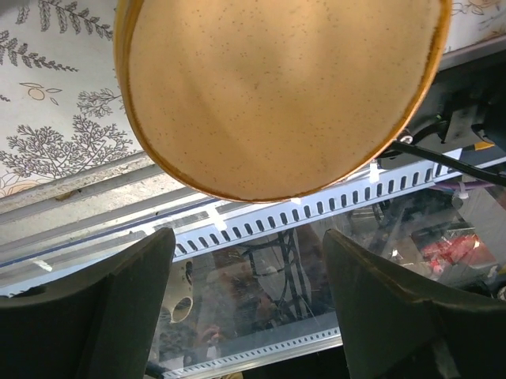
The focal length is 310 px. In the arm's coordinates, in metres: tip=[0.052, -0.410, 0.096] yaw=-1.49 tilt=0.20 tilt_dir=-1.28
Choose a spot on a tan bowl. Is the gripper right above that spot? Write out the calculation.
Tan bowl: pixel (243, 133)
Spot straight below the gripper: (224, 129)
Gap right in the image ≈ 0.004 m
Gap up in the image ≈ 0.035 m
Image right, in the arm's axes = (cos(yaw), sin(yaw)) = (cos(-1.49), sin(-1.49)) = (0.081, -0.997)
Image up, in the arm's axes = (-sin(yaw), cos(yaw)) = (0.997, 0.081)
Move = gap right × image right + gap up × image up = 0.004 × (0.081, -0.997) + 0.035 × (0.997, 0.081) = (0.035, -0.001) m
Target = tip + move = (0.052, -0.410) + (0.035, -0.001) = (0.087, -0.411) m
Length of the move = √(0.035² + (-0.001)²) = 0.035 m
Lined up (within 0.02 m)? 0.035 ≥ 0.02, so no
